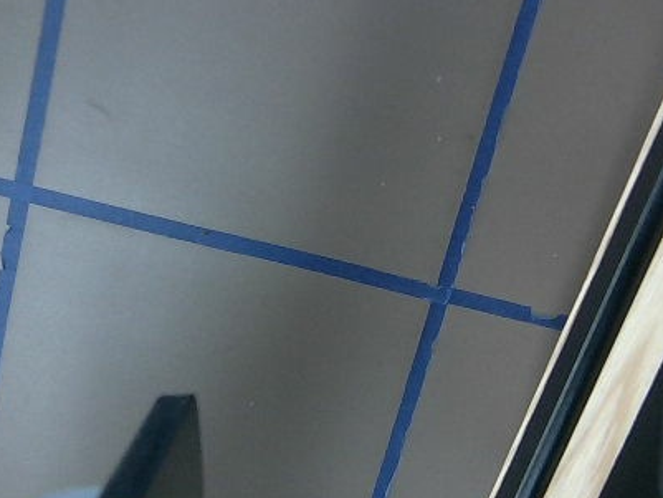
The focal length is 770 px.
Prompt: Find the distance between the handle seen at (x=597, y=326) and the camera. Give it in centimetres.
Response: 19.1

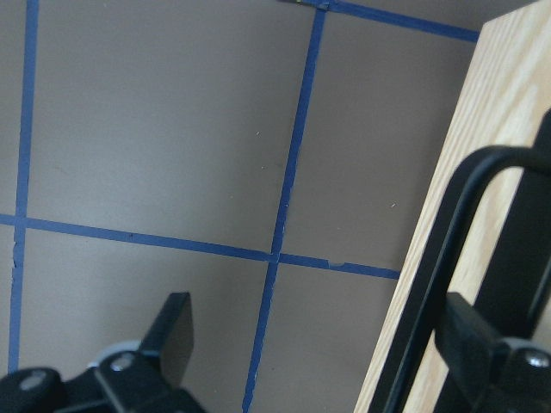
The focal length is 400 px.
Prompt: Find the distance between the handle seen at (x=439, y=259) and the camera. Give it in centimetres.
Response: 12.7

